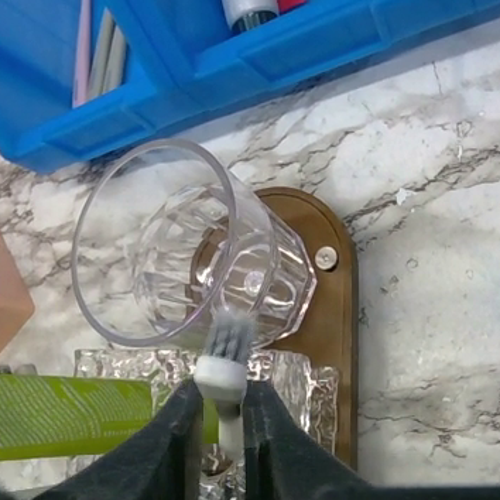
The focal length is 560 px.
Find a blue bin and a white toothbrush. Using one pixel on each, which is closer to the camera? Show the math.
Blue bin: pixel (3, 33), depth ≈ 38.1 cm
White toothbrush: pixel (221, 375), depth ≈ 13.1 cm
Comparison: 13.1 < 38.1
Answer: white toothbrush
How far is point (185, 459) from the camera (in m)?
0.098
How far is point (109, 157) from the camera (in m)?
0.409
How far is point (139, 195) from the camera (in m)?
0.245
